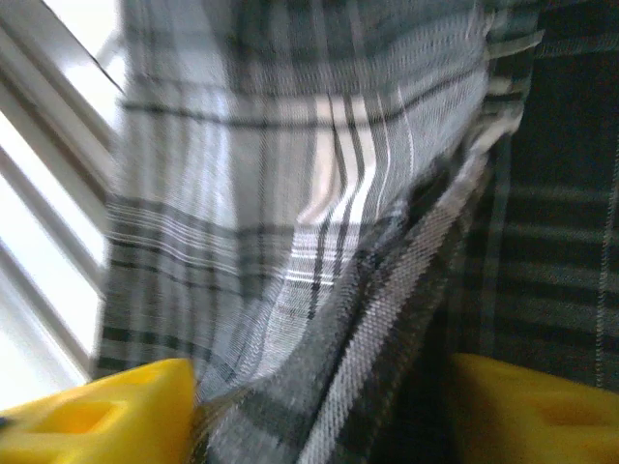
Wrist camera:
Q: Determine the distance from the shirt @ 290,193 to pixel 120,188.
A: It's about 5.6 cm.
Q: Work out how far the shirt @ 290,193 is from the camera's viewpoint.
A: I'd say 11.0 cm.
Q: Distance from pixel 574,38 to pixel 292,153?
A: Just about 7.2 cm.
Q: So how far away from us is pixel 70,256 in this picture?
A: 13.6 cm or so.
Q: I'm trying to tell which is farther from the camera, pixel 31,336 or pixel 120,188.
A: Pixel 31,336 is the farther one.
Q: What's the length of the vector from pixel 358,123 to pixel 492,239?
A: roughly 4.6 cm
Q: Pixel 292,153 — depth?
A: It's roughly 10.9 cm from the lens.
